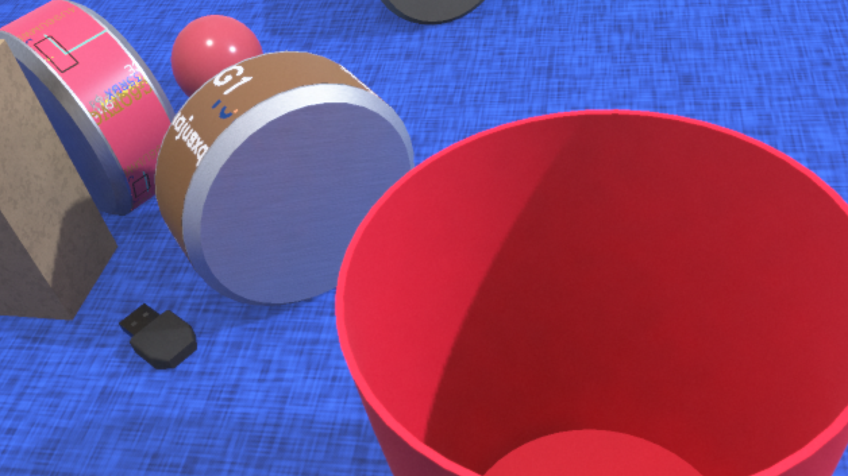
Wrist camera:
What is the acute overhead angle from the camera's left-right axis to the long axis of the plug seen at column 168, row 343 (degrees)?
41°.

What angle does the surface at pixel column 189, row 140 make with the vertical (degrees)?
51°.

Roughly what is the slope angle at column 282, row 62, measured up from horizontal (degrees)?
17°.

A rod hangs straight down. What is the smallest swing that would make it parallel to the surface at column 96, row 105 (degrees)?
29°.

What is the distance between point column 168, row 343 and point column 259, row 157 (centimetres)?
8 centimetres.

